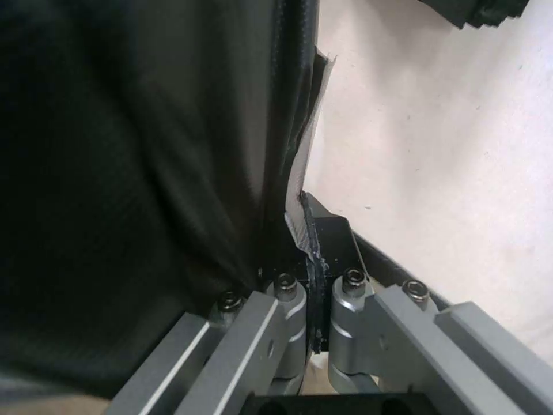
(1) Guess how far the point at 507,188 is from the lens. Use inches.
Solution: 15.5 inches
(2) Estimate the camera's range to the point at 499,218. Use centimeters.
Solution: 41.6 centimeters
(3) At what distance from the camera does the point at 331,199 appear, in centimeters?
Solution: 58.4 centimeters
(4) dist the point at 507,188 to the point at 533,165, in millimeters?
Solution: 37 millimeters
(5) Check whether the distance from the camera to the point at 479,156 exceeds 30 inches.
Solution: No
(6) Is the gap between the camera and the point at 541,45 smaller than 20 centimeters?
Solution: No
